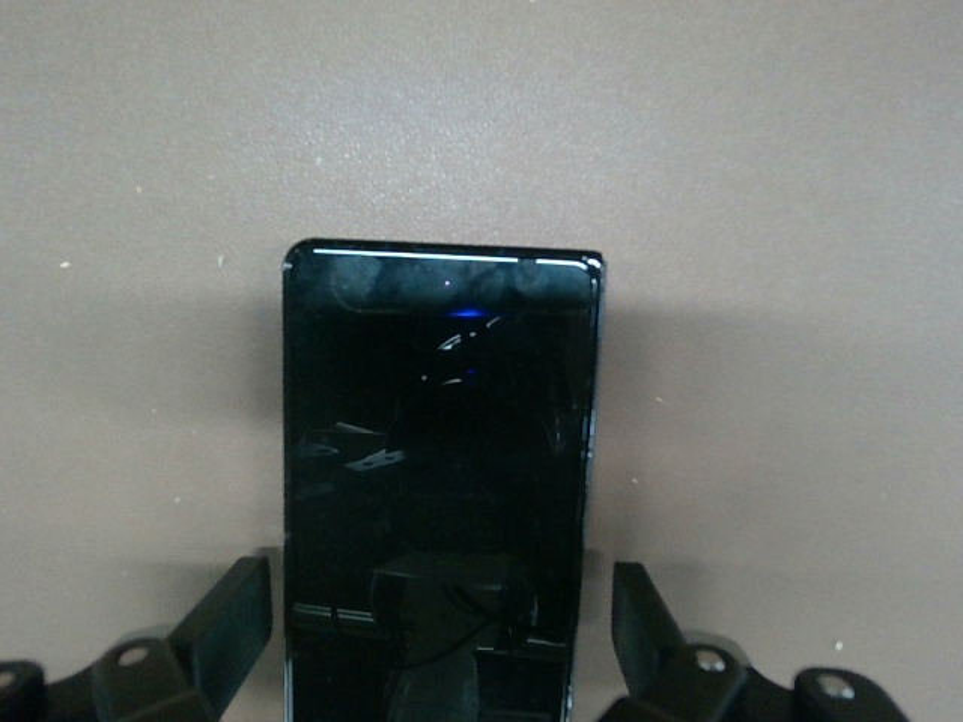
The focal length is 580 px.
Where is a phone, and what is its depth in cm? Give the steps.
Location: (437, 497)
Edges: (285, 480), (589, 480)
Size in pixels = 589 - 285 = 304 px
Real size ~ 6.9 cm
Distance = focal length * real size / size in pixels = 580 * 6.9 / 304 = 13.2 cm
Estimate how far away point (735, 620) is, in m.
0.150
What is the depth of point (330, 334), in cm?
12.6
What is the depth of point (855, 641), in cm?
15.1
